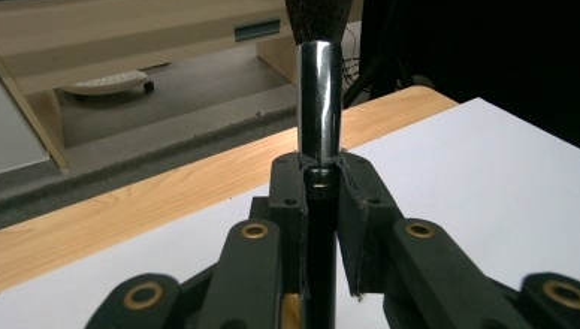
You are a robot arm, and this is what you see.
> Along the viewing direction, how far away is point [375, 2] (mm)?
The camera is 1318 millimetres from point [375, 2].
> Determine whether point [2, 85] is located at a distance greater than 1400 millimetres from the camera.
nope
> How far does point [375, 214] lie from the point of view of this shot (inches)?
The camera is 2.8 inches from point [375, 214].
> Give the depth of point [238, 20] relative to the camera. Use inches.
I'd say 51.7 inches.
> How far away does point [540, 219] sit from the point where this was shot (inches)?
Approximately 12.3 inches.
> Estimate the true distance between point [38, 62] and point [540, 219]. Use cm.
approx 136.0 centimetres
